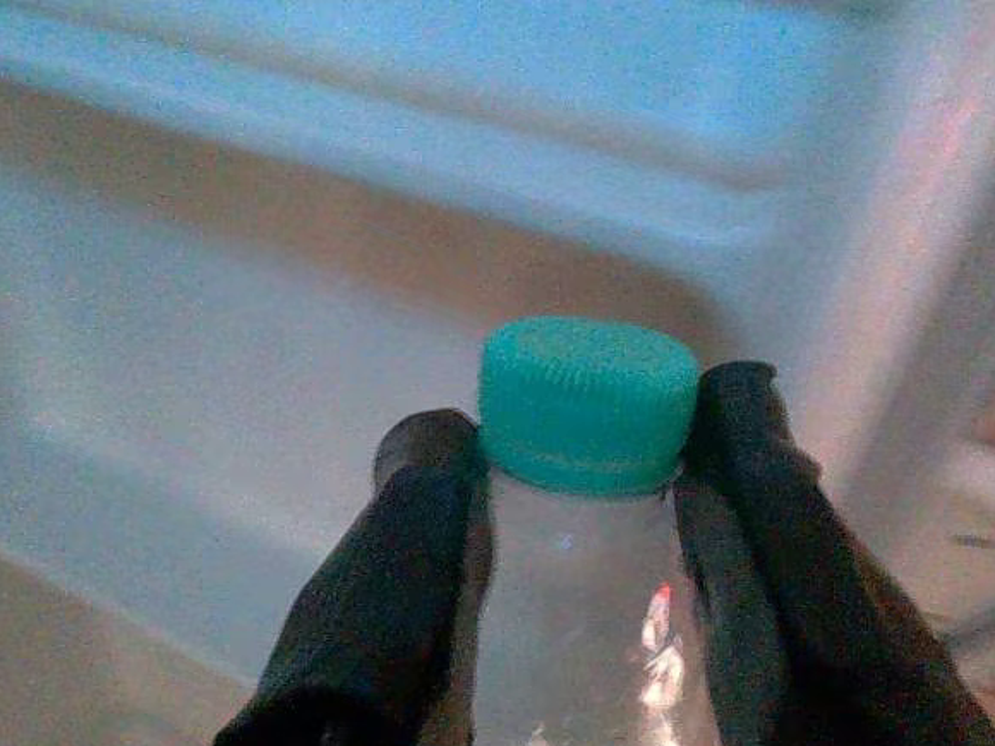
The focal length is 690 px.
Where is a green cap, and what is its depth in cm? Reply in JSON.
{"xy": [587, 402], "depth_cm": 8.8}
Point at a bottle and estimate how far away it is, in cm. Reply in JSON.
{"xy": [584, 733], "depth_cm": 12.0}
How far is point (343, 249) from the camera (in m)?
0.206
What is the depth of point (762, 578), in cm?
6.5
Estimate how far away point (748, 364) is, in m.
0.098
